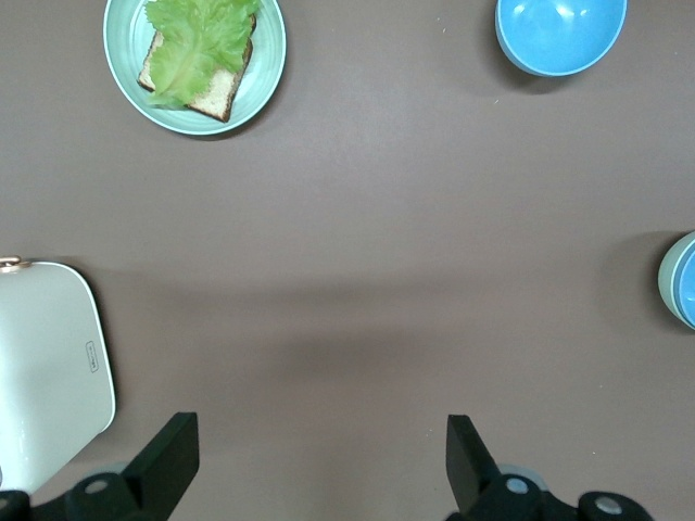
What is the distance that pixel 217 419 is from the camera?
0.561 metres

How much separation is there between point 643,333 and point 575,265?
0.135 metres

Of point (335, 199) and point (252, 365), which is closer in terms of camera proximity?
point (335, 199)

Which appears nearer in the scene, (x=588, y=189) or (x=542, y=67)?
(x=542, y=67)

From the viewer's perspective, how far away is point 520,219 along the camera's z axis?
0.516 meters

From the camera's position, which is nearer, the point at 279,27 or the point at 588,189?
the point at 279,27

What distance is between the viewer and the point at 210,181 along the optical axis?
1.657ft

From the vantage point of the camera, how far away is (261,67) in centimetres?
47.7

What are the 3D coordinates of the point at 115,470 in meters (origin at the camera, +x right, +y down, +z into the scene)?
(-0.323, 0.282, 0.573)

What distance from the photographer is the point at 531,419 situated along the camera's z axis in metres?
0.564

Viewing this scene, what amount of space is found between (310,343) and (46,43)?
1.523 feet

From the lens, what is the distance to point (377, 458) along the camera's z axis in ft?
1.875

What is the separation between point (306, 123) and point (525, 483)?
1.504ft

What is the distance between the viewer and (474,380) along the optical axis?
553 mm

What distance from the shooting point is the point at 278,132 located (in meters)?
0.496

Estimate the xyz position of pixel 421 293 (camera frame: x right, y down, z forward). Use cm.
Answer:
(8.9, 3.6, 53.1)

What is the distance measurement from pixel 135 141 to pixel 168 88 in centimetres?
8.3
